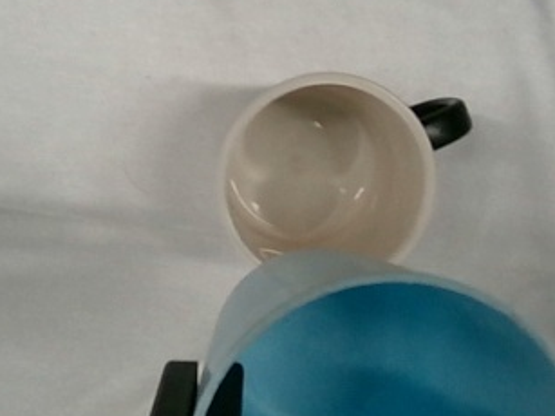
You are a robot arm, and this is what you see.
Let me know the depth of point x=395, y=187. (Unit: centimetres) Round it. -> ~37 centimetres.
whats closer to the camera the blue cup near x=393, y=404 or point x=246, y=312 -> Point x=246, y=312.
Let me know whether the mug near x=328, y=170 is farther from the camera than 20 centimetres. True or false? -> True.
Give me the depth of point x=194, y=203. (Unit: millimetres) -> ~379 millimetres.
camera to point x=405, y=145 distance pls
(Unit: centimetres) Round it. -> ~36 centimetres.
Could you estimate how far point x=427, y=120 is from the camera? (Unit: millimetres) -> ~356 millimetres.
